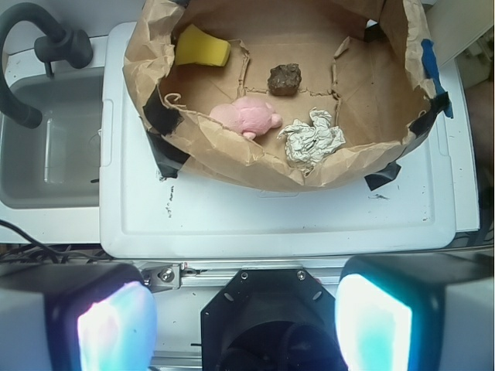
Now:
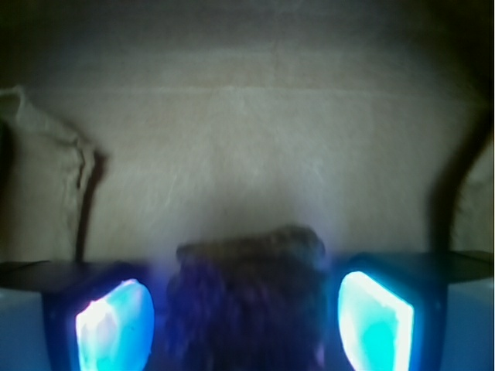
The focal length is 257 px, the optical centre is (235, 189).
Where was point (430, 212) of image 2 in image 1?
[331, 70]
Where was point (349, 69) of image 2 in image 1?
[308, 37]
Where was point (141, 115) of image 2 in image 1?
[258, 50]
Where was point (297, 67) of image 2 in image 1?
[295, 38]
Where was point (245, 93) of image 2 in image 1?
[282, 44]
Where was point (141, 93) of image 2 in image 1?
[258, 45]
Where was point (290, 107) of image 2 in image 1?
[293, 47]
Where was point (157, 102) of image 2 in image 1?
[262, 47]
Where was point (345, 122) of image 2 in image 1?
[307, 50]
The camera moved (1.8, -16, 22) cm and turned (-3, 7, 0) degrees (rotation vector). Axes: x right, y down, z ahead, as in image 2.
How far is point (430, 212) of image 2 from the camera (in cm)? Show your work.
In image 1: (331, 70)
Lens distortion: too large to triangulate
Depth by eye ≈ 7.3 cm
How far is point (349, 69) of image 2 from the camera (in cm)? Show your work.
In image 1: (308, 37)
Lens distortion: small
Without the rotation = (308, 37) rotated by (3, -7, 0) degrees = (277, 23)
Shift in x = 277 - 349 = -72 px
Pixels from centre = 277 - 235 = 42 px
Depth = (focal length × move right - pixels from centre × move ahead) / shift = (257 × 1.8 - 42 × 22) / (-72) = (462.6 - 924) / (-72) = -461.4 / (-72) = 6.4 cm
